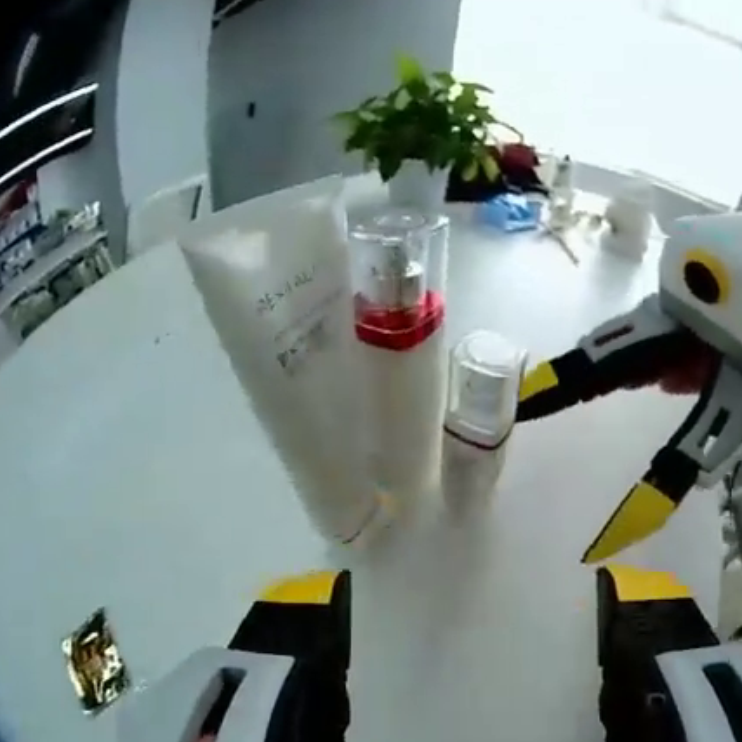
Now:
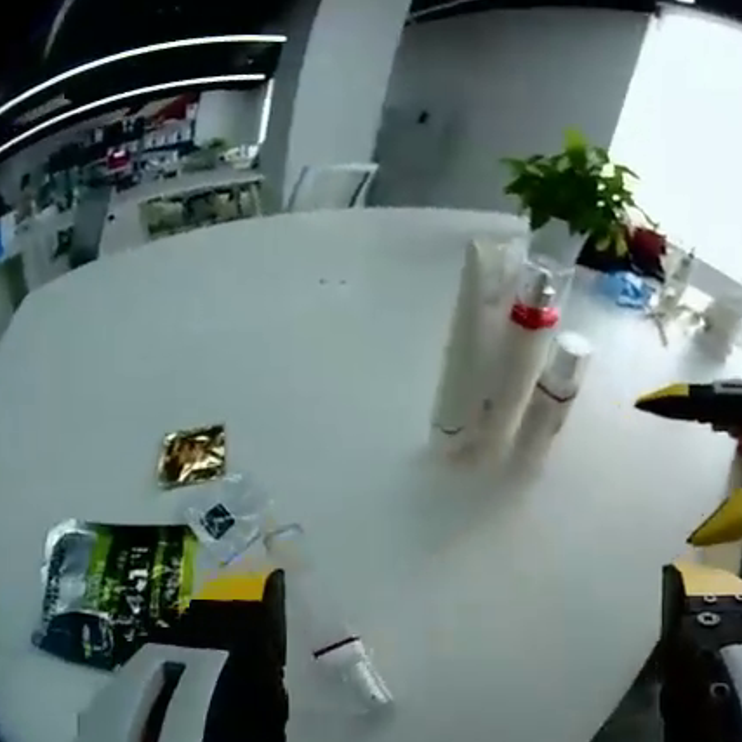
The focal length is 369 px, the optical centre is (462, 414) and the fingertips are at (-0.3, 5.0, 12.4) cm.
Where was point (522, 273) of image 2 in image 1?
[357, 250]
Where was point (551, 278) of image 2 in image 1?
[413, 247]
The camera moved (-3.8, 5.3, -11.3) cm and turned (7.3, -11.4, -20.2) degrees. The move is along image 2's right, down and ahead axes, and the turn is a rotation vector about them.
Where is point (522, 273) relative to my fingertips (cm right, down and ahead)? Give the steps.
Same point in image 1: (357, 250)
Lens distortion: too large to triangulate
Depth ≈ 23.7 cm
Right of the camera ≈ 4.1 cm
Down from the camera ≈ -9.7 cm
From the fingertips = (right, down, depth) − fingertips = (4.1, -9.7, 23.7) − (-0.3, 5.0, 12.4) = (4.4, -14.7, 11.3) cm
Between the fingers? no
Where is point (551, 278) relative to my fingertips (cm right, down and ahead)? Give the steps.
Same point in image 1: (413, 247)
Lens distortion: too large to triangulate
Depth ≈ 24.8 cm
Right of the camera ≈ 6.5 cm
Down from the camera ≈ -9.8 cm
From the fingertips = (right, down, depth) − fingertips = (6.5, -9.8, 24.8) − (-0.3, 5.0, 12.4) = (6.8, -14.8, 12.4) cm
Between the fingers? no
